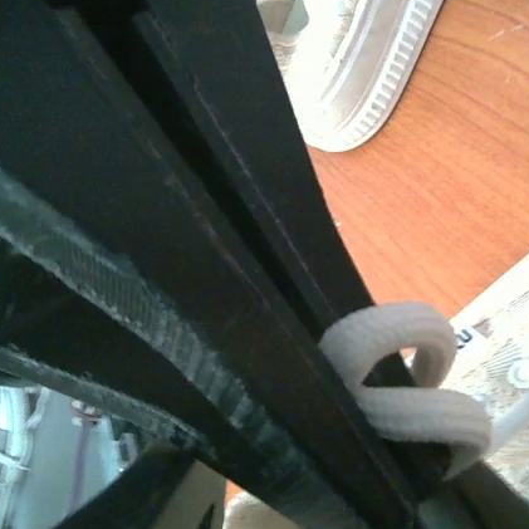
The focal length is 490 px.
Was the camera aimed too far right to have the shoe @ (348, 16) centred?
no
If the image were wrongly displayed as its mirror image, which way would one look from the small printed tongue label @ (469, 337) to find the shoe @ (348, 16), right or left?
right
